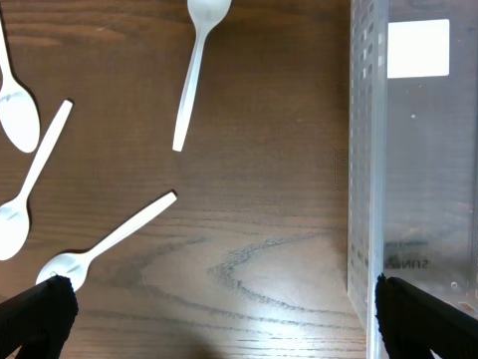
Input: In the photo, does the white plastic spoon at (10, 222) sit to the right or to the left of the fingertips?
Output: left
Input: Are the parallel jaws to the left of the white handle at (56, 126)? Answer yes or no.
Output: No
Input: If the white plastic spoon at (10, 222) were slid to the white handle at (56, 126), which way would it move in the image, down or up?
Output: up
